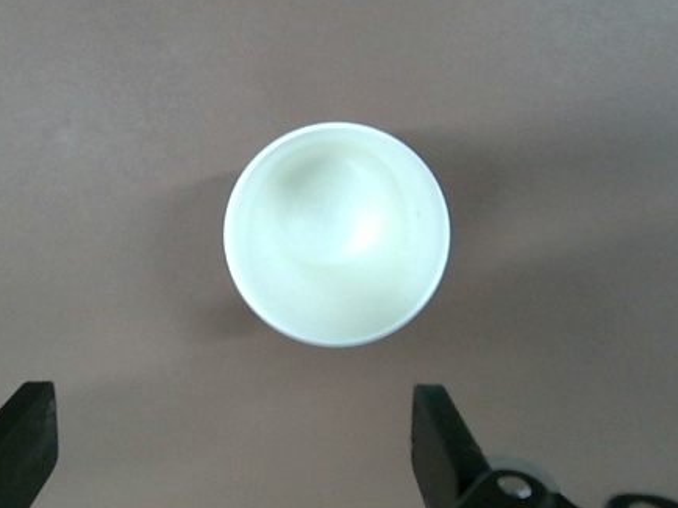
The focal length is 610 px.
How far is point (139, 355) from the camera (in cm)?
29.7
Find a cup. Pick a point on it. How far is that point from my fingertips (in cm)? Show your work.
Where the fingertips would meet: pixel (234, 418), depth ≈ 16.4 cm
Cup: pixel (338, 228), depth ≈ 28.4 cm
Forward = object depth − fingertip depth = 28.4 − 16.4 = 12.0 cm
Right of the fingertips ≈ 4.1 cm
Down from the fingertips ≈ -4.4 cm
Total distance = √(forward² + right² + down²) = √(12.0² + 4.1² + (-4.4)²) = 13.4 cm
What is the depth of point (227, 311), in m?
0.29
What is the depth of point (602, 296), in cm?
28.7
